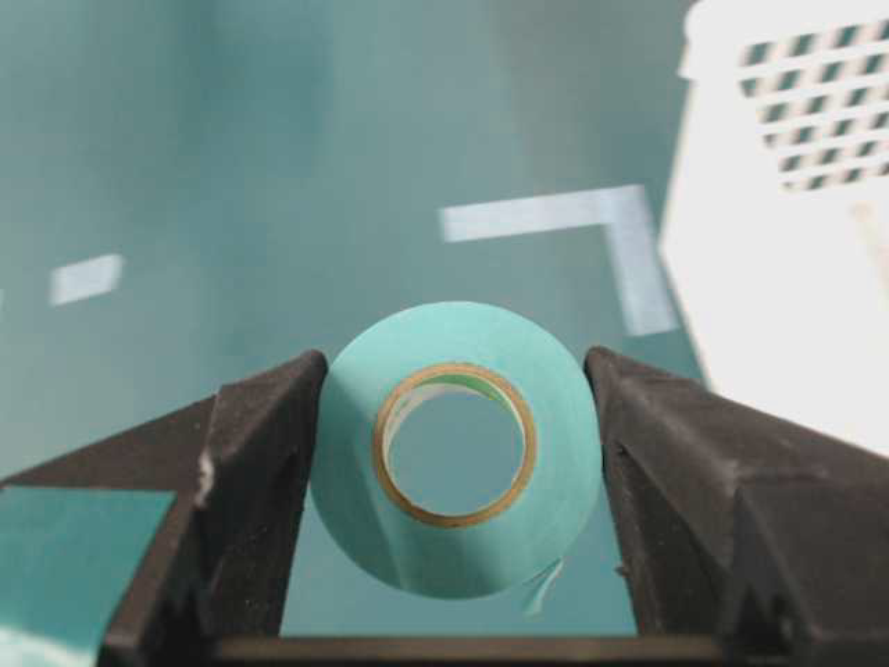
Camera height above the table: 33 centimetres.
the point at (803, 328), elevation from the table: 11 centimetres.
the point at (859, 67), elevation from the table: 9 centimetres.
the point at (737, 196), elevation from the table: 10 centimetres.
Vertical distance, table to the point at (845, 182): 2 centimetres.
